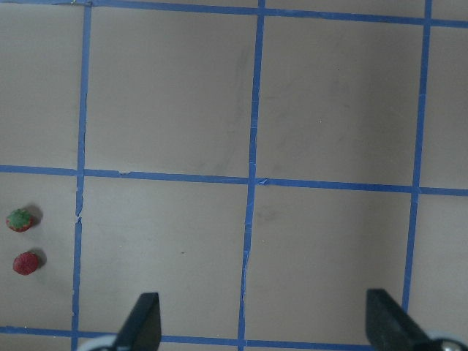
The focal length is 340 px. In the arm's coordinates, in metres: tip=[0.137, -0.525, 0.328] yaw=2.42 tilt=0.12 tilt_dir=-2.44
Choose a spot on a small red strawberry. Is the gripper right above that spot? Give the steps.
Small red strawberry: at (26, 262)
Going straight down, the gripper lands at: (242, 220)
Error right in the image ≈ -0.301 m
Error up in the image ≈ -0.049 m
Image right, in the arm's axes = (cos(yaw), sin(yaw)) = (cos(2.42), sin(2.42)) = (-0.751, 0.661)
Image up, in the arm's axes = (-sin(yaw), cos(yaw)) = (-0.661, -0.751)
Move = error right * image right + error up * image up = -0.301 * (-0.751, 0.661) + (-0.049) * (-0.661, -0.751) = (0.258, -0.162) m
New position = tip + move = (0.137, -0.525) + (0.258, -0.162) = (0.395, -0.687) m
Length of the move = sqrt(0.258^2 + (-0.162)^2) = 0.305 m
Lined up (within 0.02 m)? 0.305 >= 0.02, so no
